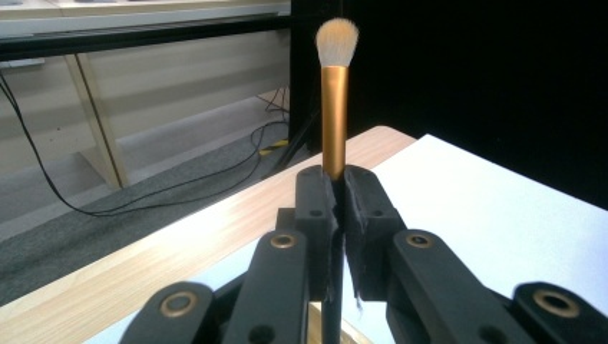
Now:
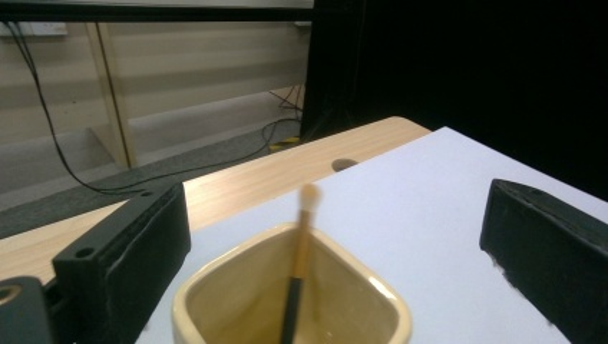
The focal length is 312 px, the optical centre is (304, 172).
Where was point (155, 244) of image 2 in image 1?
on the gripper
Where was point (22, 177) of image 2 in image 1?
[12, 207]
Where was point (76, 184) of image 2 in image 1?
[68, 209]
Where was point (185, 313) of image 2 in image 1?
out of view
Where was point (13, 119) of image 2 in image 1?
out of view
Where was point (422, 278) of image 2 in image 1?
hidden
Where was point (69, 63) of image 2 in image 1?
[49, 91]
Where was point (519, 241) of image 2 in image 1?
on the gripper
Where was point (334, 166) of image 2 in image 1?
hidden
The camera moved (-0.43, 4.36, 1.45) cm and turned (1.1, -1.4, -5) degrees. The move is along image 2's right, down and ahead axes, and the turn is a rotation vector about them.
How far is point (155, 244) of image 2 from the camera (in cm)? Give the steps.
Match in image 1: it moves with the camera, so can't triangulate
Estimated depth ≈ 6.7 cm
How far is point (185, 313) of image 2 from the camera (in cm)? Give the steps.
Match in image 1: out of view, so can't triangulate
Estimated depth ≈ 12.0 cm
